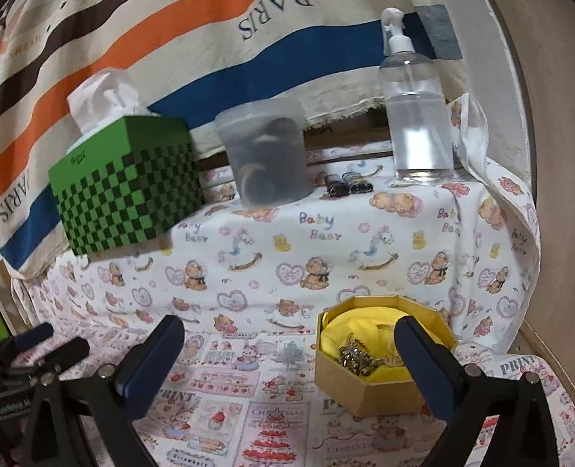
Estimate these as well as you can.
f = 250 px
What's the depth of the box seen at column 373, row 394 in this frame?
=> It's roughly 13.0 cm from the lens.
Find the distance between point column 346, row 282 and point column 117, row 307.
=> Estimated: 32.1 cm.
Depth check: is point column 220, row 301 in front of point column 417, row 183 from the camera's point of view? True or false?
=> False
